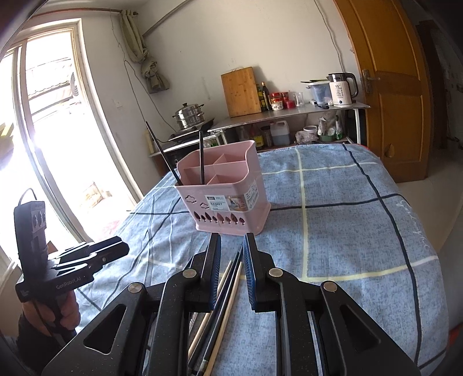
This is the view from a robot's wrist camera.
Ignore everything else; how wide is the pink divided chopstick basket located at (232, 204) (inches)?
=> 6.0 inches
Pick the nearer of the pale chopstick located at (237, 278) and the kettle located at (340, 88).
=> The pale chopstick
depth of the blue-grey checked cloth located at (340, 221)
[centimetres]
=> 25.8 centimetres
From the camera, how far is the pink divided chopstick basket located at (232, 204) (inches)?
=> 11.2 inches
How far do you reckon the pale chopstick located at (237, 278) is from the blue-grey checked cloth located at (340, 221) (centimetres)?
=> 19.3 centimetres
